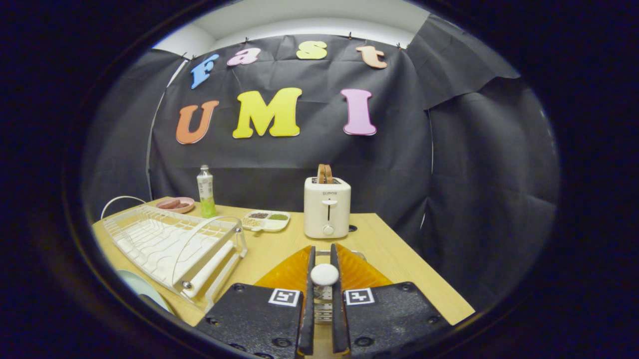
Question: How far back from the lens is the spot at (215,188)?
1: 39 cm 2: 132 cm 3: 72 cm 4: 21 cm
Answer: 3

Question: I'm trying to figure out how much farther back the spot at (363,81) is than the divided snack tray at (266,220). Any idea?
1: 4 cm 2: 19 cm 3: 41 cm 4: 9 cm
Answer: 2

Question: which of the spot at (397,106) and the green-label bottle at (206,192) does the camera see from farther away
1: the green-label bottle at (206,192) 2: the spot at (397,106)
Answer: 2

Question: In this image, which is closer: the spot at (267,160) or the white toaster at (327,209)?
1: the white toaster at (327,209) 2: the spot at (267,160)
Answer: 1

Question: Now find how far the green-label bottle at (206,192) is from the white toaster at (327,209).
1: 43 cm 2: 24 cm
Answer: 1

